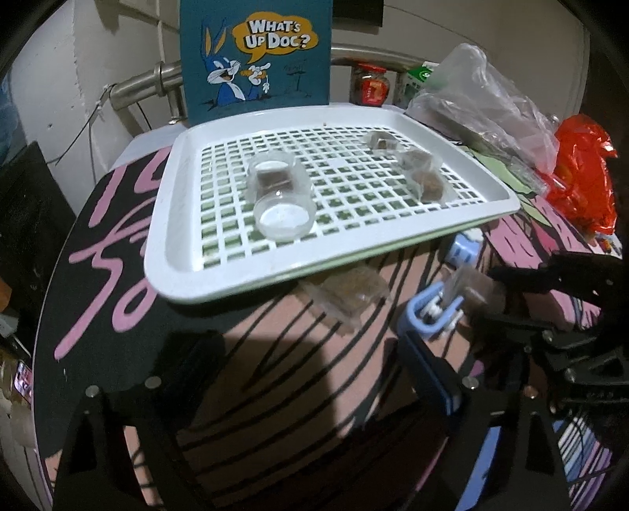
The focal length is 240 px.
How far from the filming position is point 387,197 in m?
0.20

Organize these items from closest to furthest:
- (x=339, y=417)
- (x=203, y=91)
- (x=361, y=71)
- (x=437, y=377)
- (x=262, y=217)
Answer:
(x=437, y=377), (x=339, y=417), (x=262, y=217), (x=203, y=91), (x=361, y=71)

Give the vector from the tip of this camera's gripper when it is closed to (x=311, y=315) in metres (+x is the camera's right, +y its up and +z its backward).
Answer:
(0.000, 0.006, -0.005)

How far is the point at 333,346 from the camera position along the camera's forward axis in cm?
12.4

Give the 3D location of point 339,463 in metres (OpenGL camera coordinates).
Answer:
(0.013, -0.092, -0.084)

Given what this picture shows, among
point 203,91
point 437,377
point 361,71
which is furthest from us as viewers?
point 361,71

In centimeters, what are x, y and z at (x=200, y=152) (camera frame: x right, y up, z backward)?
(-13.3, 13.6, -24.6)

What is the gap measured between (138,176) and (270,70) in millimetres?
285

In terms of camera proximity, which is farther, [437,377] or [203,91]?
[203,91]

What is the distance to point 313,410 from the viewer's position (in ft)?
0.33

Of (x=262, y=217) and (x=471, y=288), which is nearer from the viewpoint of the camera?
(x=471, y=288)

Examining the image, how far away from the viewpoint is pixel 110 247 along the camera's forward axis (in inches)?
6.42

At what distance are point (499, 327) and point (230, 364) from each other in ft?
0.50

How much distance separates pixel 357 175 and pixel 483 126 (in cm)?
33.6

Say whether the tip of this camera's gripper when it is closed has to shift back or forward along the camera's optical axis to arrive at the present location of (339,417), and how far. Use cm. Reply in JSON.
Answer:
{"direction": "back", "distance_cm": 3.1}

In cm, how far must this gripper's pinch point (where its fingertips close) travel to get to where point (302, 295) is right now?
2.2

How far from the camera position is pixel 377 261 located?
6.34 inches

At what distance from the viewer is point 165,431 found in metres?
0.05

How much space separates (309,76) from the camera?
0.34 m

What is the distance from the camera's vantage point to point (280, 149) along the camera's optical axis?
0.805 ft

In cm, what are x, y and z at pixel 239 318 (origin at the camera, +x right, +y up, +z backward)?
(-4.1, -3.1, -13.2)

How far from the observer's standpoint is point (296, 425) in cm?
9.7

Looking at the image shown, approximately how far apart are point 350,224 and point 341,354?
89 mm

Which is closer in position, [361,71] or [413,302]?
[413,302]

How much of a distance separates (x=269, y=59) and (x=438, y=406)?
1.592 ft

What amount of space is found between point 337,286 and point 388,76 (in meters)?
0.64

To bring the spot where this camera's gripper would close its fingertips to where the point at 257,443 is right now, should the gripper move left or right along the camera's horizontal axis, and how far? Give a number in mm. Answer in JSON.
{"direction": "left", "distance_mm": 25}
